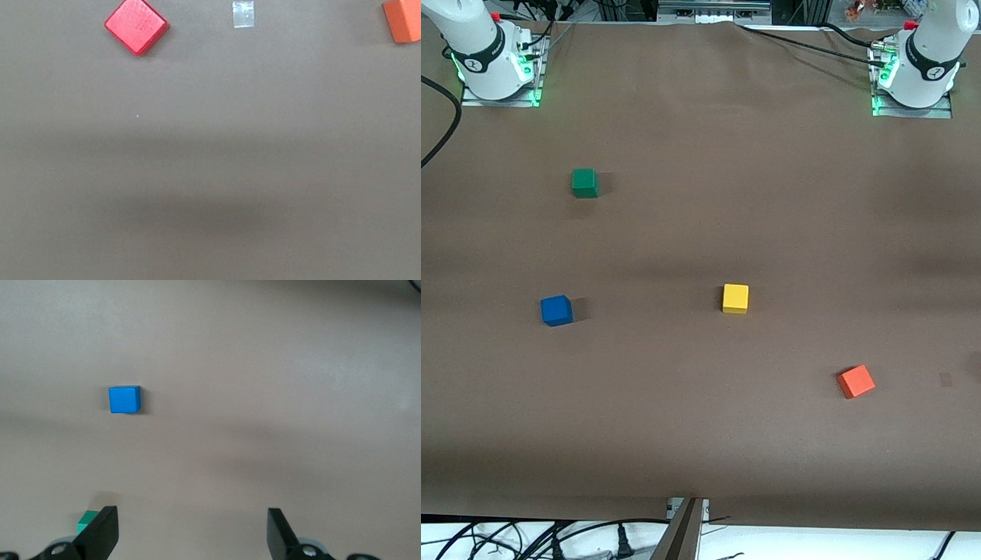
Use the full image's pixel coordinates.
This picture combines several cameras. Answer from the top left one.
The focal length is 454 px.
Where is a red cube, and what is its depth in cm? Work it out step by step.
Location: (137, 25)
Opposite edges: (118, 7), (155, 42)
Span in pixels = √((155 − 118)² + (42 − 7)²) = 51 px
Actual span ≈ 5.4 cm
Depth = focal length × actual span / span in pixels = 454 × 5.4 / 51 = 48.1 cm
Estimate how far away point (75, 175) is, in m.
0.551
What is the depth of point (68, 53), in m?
0.527
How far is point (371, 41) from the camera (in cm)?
53.4
